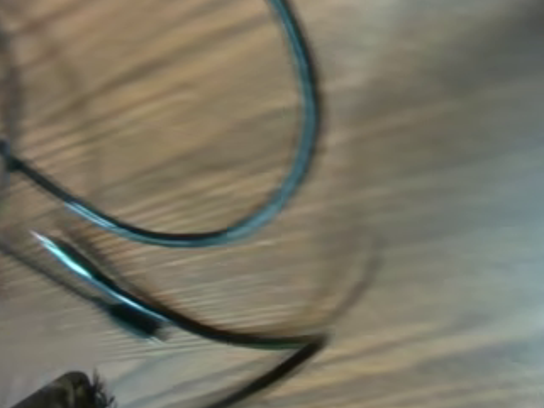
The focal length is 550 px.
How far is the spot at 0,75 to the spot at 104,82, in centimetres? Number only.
5.7
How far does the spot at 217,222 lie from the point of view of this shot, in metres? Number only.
0.223
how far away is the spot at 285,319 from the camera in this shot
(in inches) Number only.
9.1
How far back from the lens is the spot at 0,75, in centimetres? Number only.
24.2
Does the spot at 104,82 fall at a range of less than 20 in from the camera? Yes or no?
yes
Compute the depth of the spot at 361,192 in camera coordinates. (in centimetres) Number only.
18.3
